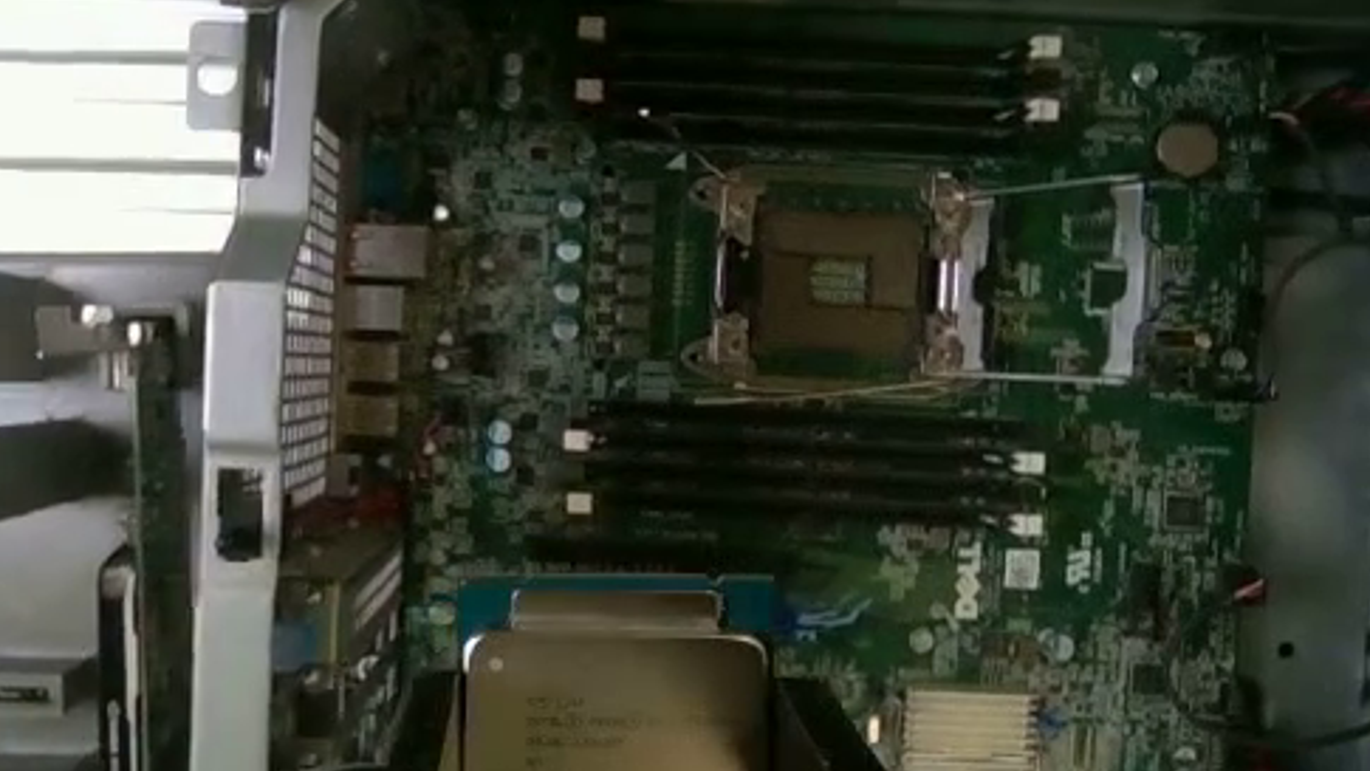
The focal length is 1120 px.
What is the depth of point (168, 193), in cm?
40.9
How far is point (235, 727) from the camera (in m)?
0.24
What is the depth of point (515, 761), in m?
0.14
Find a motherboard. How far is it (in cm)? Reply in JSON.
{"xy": [868, 312], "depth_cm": 37.8}
